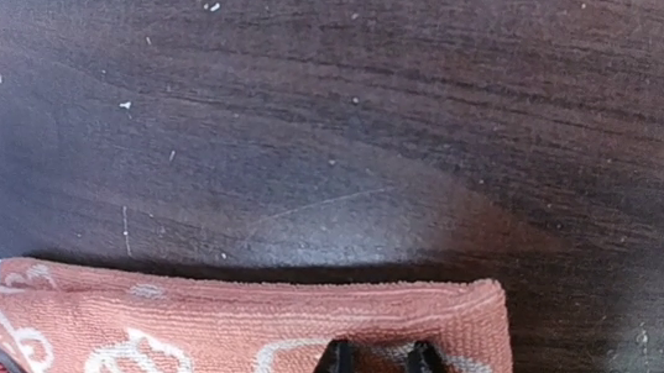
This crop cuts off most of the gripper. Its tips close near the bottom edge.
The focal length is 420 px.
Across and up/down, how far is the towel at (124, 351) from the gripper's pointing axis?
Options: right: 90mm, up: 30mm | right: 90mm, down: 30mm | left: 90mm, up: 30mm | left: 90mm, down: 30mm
left: 90mm, down: 30mm
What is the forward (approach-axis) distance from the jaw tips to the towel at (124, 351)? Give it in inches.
0.5in.
